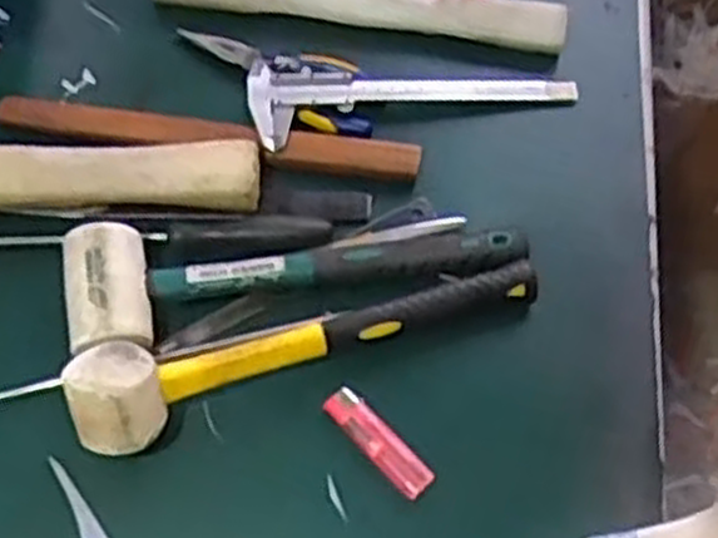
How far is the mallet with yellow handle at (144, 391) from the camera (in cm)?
58.7
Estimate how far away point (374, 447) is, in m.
0.587
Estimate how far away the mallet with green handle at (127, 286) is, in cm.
61.2
